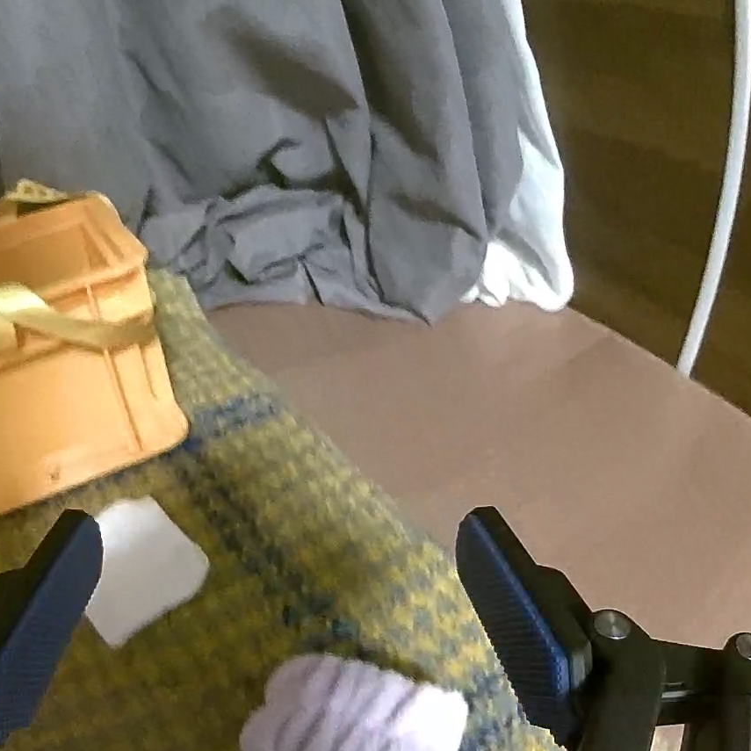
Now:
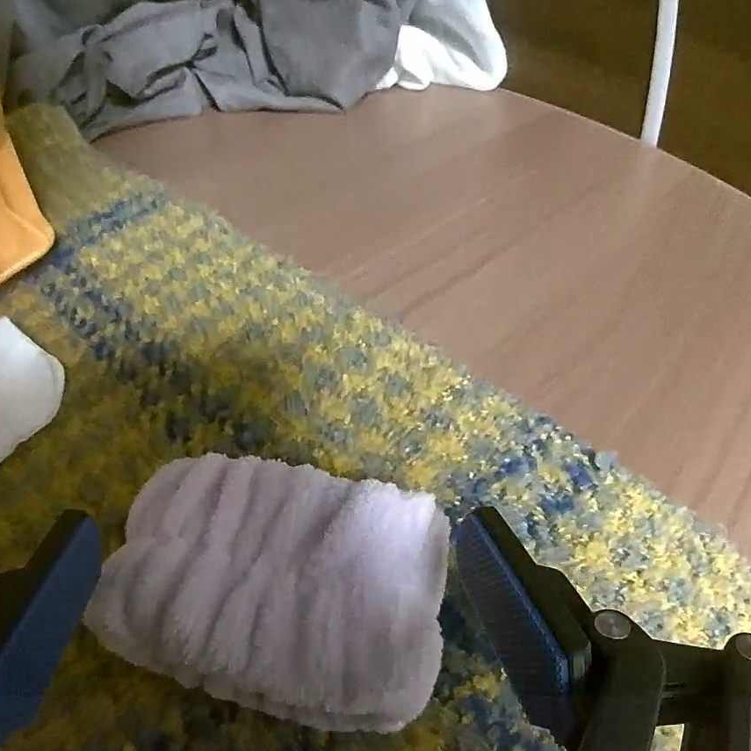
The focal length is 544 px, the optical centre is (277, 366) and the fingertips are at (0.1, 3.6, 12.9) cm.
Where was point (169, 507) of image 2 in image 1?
[303, 688]
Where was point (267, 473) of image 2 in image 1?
[366, 674]
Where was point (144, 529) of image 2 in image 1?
[284, 698]
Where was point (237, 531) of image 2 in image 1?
[346, 707]
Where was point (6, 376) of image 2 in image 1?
[160, 554]
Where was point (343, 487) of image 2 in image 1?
[410, 687]
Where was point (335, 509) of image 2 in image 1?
[405, 699]
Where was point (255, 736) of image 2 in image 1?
out of view
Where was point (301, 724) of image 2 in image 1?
out of view
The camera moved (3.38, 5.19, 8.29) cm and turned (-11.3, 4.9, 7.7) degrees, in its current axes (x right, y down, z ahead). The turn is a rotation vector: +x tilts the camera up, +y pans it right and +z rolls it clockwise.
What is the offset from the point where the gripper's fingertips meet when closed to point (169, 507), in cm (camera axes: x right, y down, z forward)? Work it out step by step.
Same point in image 1: (303, 688)
Lens distortion: too large to triangulate
Depth by eye ≈ 12.6 cm
Right of the camera ≈ -2.6 cm
Down from the camera ≈ 3.4 cm
From the fingertips = (right, down, depth) - fingertips = (-2.6, 3.4, 12.6) - (0.1, 3.6, 12.9) = (-2.7, -0.2, -0.3) cm
Between the fingers? maybe
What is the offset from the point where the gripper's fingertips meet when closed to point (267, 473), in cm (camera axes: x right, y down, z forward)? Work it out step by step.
Same point in image 1: (366, 674)
Lens distortion: too large to triangulate
Depth by eye ≈ 12.8 cm
Right of the camera = (x - centre x) * depth / focal length = (267 - 277) * 12.8 / 544 = -0.2 cm
Down from the camera = (y - centre y) * depth / focal length = (473 - 366) * 12.8 / 544 = 2.5 cm
From the fingertips = (right, down, depth) - fingertips = (-0.2, 2.5, 12.8) - (0.1, 3.6, 12.9) = (-0.3, -1.1, -0.1) cm
Between the fingers? maybe
